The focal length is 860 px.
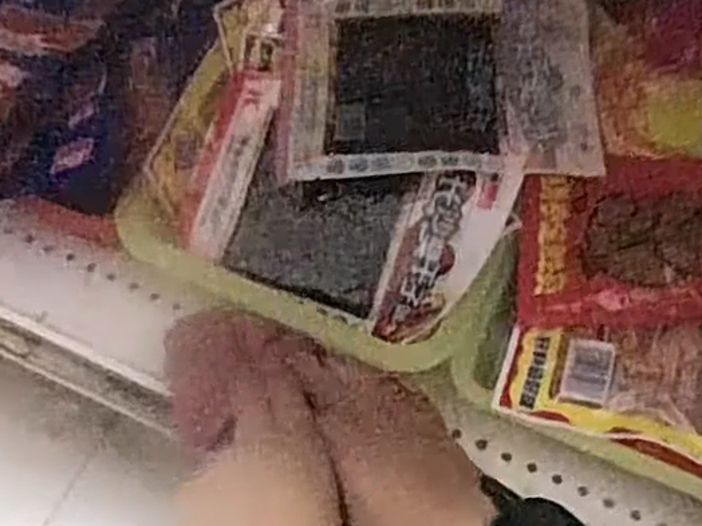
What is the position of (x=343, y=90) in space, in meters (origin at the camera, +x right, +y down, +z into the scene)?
(-0.004, -0.098, 0.491)

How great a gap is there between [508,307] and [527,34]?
6.49 inches

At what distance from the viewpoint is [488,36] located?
0.498 m

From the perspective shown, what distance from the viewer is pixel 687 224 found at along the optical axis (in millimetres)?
453

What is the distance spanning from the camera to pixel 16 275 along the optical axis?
513 mm

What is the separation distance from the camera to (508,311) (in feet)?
1.450

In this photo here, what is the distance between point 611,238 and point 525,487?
5.57 inches

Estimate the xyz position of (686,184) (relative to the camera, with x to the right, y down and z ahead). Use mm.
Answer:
(185, -44, 468)

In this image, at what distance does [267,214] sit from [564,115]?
0.174 m

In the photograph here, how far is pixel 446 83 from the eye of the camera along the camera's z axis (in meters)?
0.487

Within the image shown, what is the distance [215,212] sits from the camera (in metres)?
0.494

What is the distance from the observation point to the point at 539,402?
16.38 inches

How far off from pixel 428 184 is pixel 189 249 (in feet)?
0.456

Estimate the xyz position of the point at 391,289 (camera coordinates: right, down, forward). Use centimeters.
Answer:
(2.2, 1.5, 46.4)

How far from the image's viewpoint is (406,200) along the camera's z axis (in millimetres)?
473

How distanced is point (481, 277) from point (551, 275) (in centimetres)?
3.7

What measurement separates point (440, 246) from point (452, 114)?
75 millimetres

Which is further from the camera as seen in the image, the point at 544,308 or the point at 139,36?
the point at 139,36

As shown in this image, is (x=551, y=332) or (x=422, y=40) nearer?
(x=551, y=332)

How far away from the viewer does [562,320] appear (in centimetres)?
43.5

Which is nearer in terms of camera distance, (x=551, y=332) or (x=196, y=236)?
(x=551, y=332)
